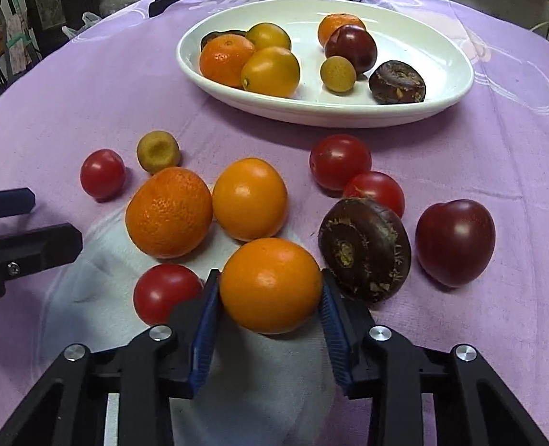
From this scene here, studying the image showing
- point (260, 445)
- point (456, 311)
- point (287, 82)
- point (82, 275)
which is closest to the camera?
point (260, 445)

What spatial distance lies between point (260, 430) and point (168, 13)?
0.526 m

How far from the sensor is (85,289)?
13.1 centimetres

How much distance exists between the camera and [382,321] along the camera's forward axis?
0.383 feet

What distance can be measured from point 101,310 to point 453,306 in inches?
6.70

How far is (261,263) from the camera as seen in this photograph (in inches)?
3.99

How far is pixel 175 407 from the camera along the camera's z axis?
0.333ft

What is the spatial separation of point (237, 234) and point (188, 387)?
7.6 centimetres

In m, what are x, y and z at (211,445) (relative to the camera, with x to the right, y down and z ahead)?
(-0.024, 0.090, 0.092)

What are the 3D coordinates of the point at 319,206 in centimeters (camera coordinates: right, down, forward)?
(2.3, -0.9, 15.2)

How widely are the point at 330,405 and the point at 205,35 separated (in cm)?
30.2

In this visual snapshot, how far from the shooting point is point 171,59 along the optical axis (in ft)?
0.857

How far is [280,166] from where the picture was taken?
6.61 inches

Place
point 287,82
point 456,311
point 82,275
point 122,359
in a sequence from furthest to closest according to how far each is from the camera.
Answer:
point 287,82 → point 82,275 → point 456,311 → point 122,359

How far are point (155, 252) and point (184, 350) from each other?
59 millimetres

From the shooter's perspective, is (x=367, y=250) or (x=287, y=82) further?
(x=287, y=82)

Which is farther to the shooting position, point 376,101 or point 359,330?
point 376,101

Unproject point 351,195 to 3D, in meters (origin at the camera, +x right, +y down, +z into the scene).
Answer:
(0.034, -0.012, 0.129)

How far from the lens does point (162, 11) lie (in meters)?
0.411

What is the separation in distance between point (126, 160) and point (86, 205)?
4.2cm

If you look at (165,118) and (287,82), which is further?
(165,118)

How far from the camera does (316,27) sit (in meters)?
0.271

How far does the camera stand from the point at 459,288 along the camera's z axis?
0.398 ft
